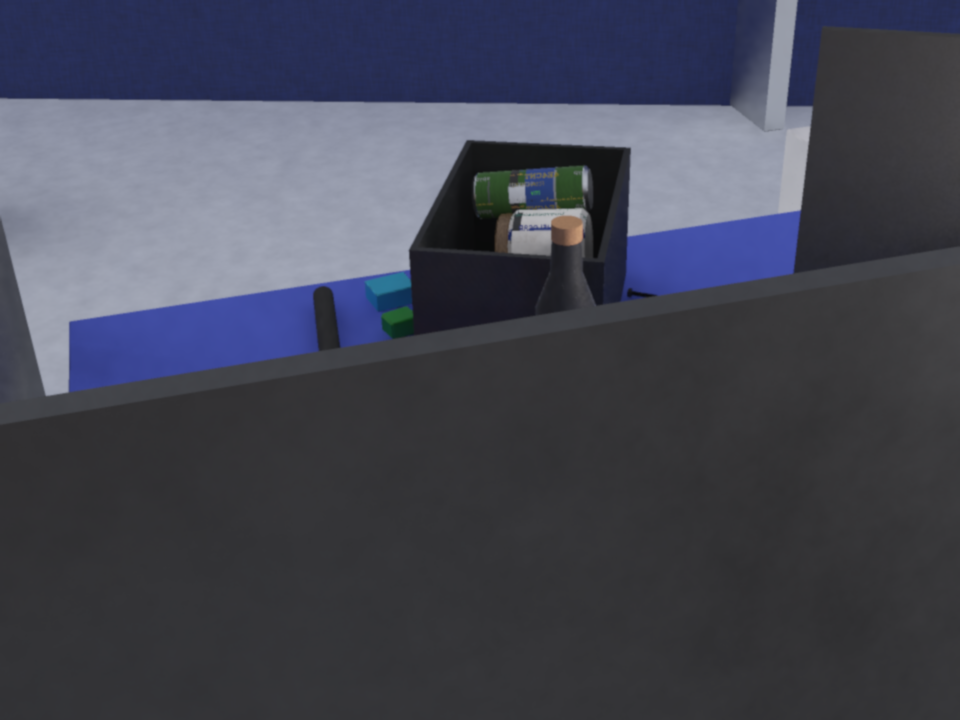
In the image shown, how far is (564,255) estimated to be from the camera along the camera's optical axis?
1183 millimetres

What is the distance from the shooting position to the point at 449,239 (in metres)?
1.43

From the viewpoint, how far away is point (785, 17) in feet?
12.47

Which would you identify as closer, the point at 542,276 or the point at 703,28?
the point at 542,276

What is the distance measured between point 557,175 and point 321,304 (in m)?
0.32

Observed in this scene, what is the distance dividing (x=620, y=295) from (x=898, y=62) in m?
0.52

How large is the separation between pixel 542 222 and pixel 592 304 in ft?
0.65

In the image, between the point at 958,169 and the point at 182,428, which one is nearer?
the point at 182,428

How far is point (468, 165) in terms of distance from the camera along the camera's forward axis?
4.957 feet

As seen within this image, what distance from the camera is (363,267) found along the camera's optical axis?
128.74 inches

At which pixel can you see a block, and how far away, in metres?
(389, 291), 1.507 metres

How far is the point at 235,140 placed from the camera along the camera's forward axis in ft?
13.30

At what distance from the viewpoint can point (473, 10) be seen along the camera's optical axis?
4.12 metres

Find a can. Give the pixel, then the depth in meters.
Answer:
[532,190], 1.418 meters

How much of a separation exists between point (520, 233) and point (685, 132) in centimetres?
275.7

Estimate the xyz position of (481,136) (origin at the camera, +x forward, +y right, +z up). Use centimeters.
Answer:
(402.5, 0.5, 72.0)

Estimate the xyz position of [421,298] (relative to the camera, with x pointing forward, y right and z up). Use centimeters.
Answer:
(130.4, -6.1, 6.4)

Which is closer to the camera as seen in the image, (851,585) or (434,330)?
(851,585)

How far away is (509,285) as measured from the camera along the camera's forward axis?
4.184 ft
